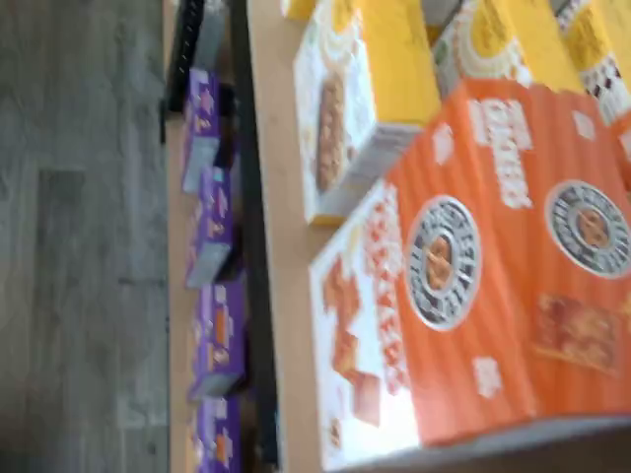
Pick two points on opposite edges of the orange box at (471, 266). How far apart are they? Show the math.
Physical size ≈ 13.9 cm
Opposite edges: (459, 86), (483, 433)
Size in the image = √((483 − 459)² + (433 − 86)²) = 348 px
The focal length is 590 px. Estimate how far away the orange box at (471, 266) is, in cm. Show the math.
Distance = focal length × physical size / size in the image = 590 × 13.9 / 348 = 23.6 cm
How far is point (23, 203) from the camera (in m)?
1.12
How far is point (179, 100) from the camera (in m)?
1.19
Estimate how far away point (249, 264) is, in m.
0.47
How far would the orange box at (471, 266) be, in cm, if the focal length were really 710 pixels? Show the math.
Distance = focal length × physical size / size in the image = 710 × 13.9 / 348 = 28.4 cm
